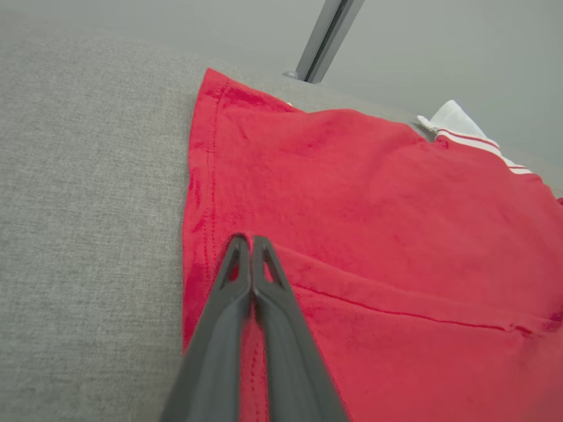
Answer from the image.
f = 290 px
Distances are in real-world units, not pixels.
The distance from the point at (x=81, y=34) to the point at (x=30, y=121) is 0.147 metres.
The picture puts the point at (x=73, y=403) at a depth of 0.090 metres.
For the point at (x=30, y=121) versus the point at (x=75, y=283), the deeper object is the point at (x=30, y=121).
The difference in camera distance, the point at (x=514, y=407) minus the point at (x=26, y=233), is 0.029 metres.
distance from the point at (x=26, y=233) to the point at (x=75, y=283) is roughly 0.035 metres
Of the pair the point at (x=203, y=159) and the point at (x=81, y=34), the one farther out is the point at (x=81, y=34).
